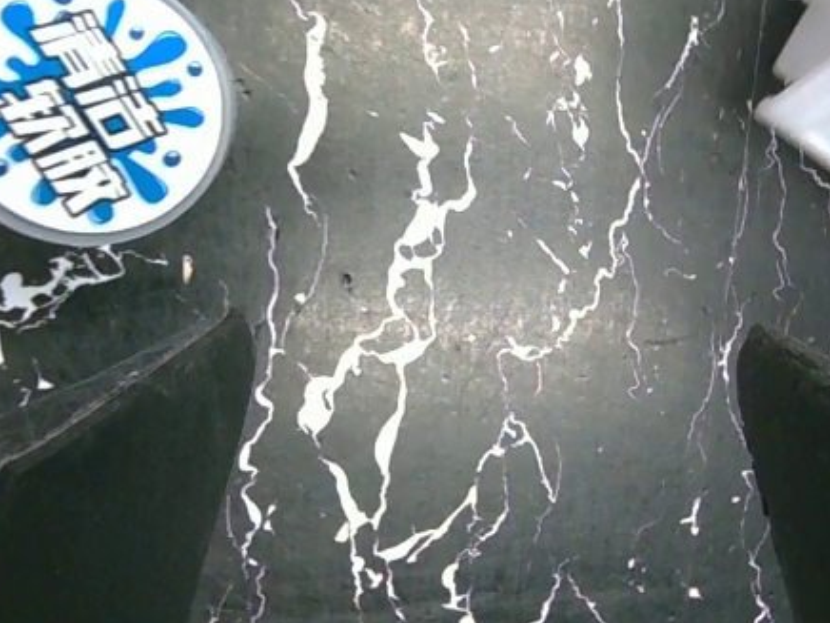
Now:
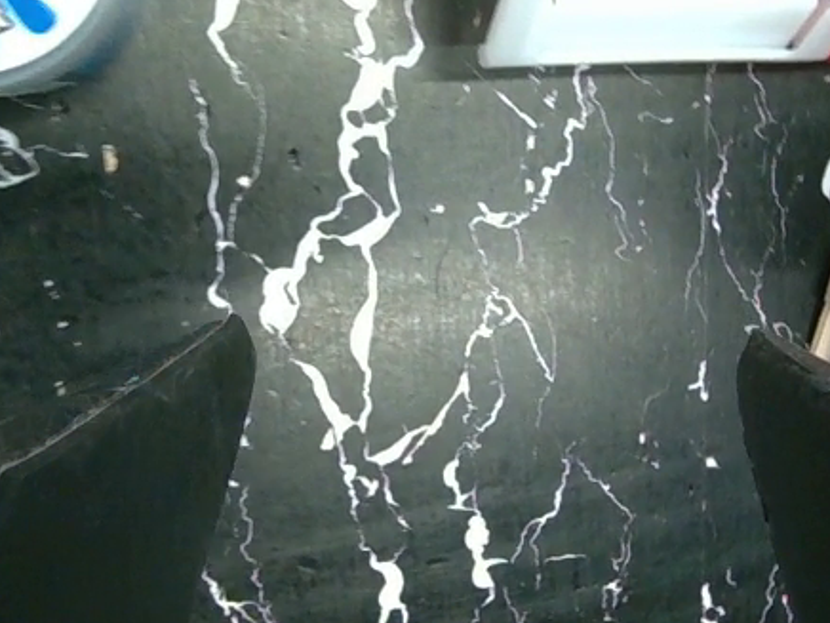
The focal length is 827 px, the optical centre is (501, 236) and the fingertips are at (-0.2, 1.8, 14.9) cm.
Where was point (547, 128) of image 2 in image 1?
[578, 275]
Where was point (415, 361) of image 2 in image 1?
[431, 471]
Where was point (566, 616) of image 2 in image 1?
out of view
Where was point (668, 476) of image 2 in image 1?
[651, 601]
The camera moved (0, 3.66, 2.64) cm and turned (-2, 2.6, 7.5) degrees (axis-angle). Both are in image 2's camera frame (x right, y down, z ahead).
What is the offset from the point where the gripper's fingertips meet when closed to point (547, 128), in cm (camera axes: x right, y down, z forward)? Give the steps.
Match in image 1: (578, 275)
Lens distortion: small
With the camera's turn undone = (578, 275) rotated by (2, -2.6, -7.5) degrees = (543, 238)
Disparity in y = 238 - 128 = 110 px
Pixels from centre = 238 - 236 = 2 px
Depth = (focal length * move down - pixels from centre * move ahead) / disparity = (827 * 3.66 - 2 * 2.64) / 110 = (3026.82 - 5.28) / 110 = 3021.54 / 110 = 27.5 cm
Right of the camera = (x - centre x) * depth / focal length = (547 - 501) * 27.5 / 827 = 1.5 cm
Down from the camera = (y - centre y) * depth / focal length = (128 - 236) * 27.5 / 827 = -3.6 cm
Offset = (right, down, depth) - fingertips = (1.5, -3.6, 27.5) - (-0.2, 1.8, 14.9) = (1.7, -5.4, 12.6) cm
Between the fingers? no
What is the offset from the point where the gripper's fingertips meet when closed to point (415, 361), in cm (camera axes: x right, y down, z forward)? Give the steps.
Match in image 1: (431, 471)
Lens distortion: small
With the camera's turn undone = (431, 471) rotated by (2, -2.6, -7.5) degrees = (423, 451)
Disparity in y = 451 - 361 = 90 px
Pixels from centre = 451 - 236 = 215 px
Depth = (focal length * move down - pixels from centre * move ahead) / disparity = (827 * 3.66 - 215 * 2.64) / 90 = (3026.82 - 567.6) / 90 = 2459.22 / 90 = 27.3 cm
Right of the camera = (x - centre x) * depth / focal length = (415 - 501) * 27.3 / 827 = -2.8 cm
Down from the camera = (y - centre y) * depth / focal length = (361 - 236) * 27.3 / 827 = 4.1 cm
Offset = (right, down, depth) - fingertips = (-2.8, 4.1, 27.3) - (-0.2, 1.8, 14.9) = (-2.6, 2.3, 12.4) cm
Between the fingers? no
